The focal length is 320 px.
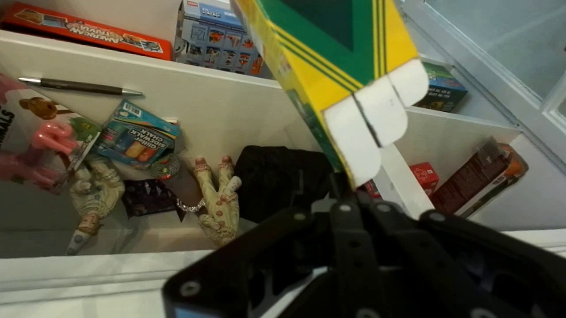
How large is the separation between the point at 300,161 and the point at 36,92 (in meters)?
0.40

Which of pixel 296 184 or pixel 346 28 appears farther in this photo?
pixel 296 184

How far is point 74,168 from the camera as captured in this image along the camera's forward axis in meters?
0.48

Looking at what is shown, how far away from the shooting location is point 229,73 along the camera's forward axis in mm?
479

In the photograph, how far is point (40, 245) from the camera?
608mm

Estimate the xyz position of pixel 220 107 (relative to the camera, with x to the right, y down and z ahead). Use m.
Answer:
(-0.101, -0.082, 0.501)

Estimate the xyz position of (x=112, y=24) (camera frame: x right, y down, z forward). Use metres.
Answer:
(-0.340, -0.268, 0.639)

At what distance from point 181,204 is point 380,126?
517mm

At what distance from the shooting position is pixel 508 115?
0.78 meters

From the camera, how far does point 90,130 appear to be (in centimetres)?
44.1

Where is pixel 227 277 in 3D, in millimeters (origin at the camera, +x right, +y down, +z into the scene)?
(-16, 32, 90)

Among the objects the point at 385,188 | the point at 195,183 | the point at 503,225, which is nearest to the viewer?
the point at 385,188

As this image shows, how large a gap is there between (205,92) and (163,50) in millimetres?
257

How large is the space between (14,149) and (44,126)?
0.265 ft

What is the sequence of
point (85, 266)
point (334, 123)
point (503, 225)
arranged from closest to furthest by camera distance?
point (334, 123) → point (85, 266) → point (503, 225)

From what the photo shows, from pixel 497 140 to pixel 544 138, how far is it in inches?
3.38

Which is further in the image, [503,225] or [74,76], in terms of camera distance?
[503,225]

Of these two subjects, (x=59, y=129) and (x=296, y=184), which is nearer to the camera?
(x=59, y=129)

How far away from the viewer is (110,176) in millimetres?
507

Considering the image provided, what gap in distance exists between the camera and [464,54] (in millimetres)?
864

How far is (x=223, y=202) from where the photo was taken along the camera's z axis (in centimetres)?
53.9

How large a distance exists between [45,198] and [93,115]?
0.714ft

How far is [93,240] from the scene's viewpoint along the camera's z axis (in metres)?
0.64
